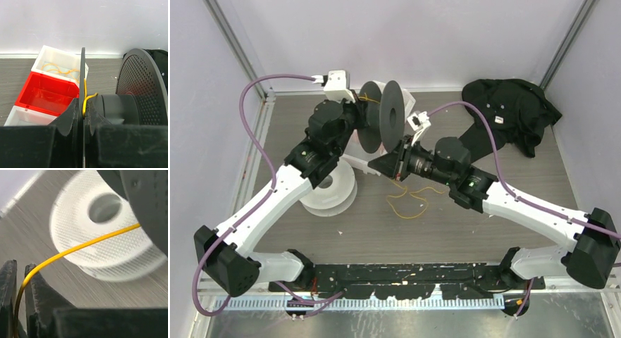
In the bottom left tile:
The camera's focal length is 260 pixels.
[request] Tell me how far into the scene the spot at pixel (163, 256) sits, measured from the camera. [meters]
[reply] Approximately 0.424 m
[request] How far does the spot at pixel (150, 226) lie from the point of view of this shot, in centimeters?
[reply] Approximately 11.8 cm
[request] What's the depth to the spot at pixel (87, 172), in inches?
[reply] Approximately 18.4 in
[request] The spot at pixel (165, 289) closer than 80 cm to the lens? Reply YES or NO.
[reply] YES
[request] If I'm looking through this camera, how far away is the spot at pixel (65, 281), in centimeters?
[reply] Approximately 48.3 cm
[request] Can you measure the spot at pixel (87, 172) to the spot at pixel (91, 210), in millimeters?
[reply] Approximately 79 mm
